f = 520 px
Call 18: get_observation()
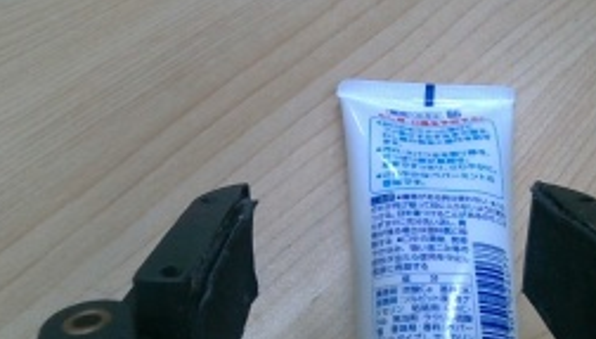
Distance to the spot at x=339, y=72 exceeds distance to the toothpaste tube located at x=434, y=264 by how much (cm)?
about 6.2 cm
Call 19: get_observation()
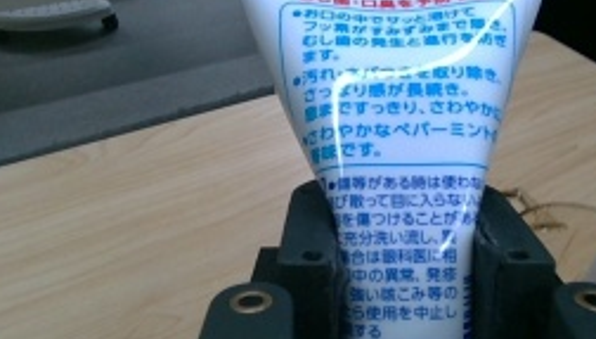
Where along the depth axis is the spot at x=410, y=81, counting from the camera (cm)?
about 8.5 cm
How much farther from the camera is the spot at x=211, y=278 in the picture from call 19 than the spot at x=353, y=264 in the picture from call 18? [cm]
16.6 cm
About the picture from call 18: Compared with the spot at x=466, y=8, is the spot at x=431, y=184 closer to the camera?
yes
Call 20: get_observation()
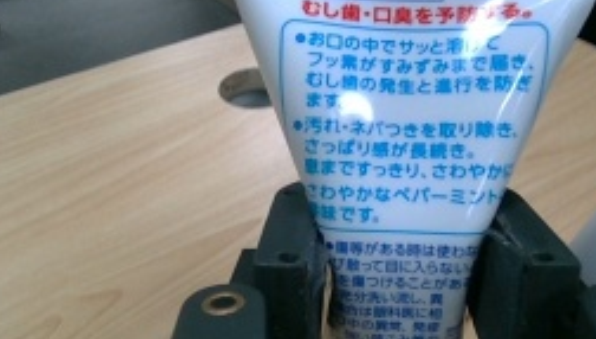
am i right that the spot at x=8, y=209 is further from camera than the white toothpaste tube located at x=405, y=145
yes
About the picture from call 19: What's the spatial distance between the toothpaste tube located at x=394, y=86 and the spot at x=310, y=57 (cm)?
about 1.5 cm
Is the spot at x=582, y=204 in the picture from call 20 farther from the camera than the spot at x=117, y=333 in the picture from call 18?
yes
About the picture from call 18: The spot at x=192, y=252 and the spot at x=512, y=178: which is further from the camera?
the spot at x=512, y=178
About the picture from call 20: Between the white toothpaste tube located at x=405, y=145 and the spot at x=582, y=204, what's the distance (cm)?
about 22.9 cm
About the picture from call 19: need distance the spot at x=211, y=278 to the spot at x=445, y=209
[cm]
about 25.6 cm
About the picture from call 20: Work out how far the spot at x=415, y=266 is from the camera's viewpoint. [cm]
about 8.2 cm
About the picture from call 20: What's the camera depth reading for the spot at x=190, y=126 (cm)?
about 31.4 cm
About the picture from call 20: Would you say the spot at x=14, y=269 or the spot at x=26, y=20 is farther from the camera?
the spot at x=26, y=20
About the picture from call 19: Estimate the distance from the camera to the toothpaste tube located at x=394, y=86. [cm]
about 8.5 cm
